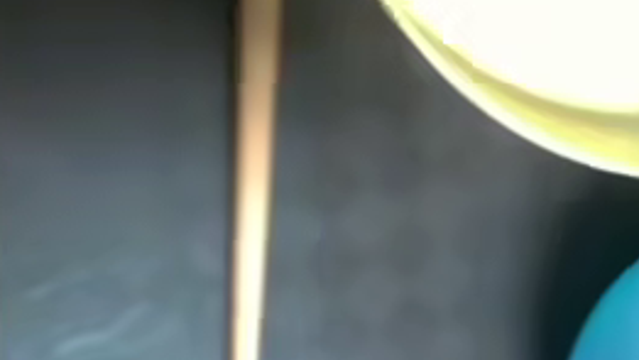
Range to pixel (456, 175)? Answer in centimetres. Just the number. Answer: 18.6
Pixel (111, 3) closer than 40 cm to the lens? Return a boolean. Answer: True
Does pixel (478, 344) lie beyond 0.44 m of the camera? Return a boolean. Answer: False
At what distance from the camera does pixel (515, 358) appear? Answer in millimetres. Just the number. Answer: 200
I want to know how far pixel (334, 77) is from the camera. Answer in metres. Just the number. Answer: 0.172
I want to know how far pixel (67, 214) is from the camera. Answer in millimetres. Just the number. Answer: 155
